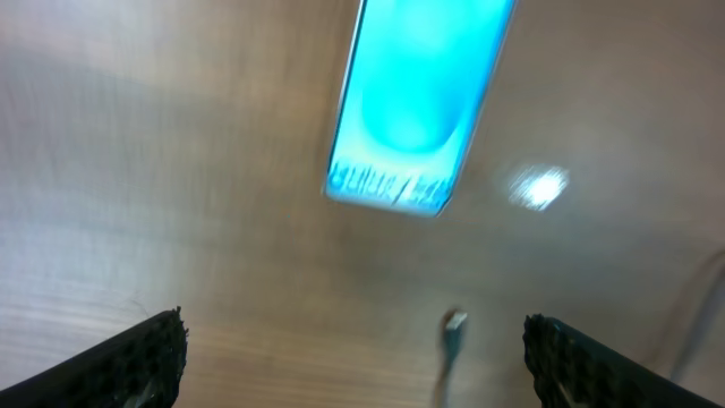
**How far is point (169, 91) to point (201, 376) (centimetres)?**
They're about 17.4 centimetres apart.

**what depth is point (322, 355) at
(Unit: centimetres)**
It's about 23.8 centimetres away.

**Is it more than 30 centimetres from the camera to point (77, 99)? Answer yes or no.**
No.

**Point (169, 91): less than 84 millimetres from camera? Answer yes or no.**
No.

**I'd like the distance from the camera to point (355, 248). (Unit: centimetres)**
It's roughly 21.4 centimetres from the lens.

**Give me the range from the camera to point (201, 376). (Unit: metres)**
Depth: 0.232 metres.

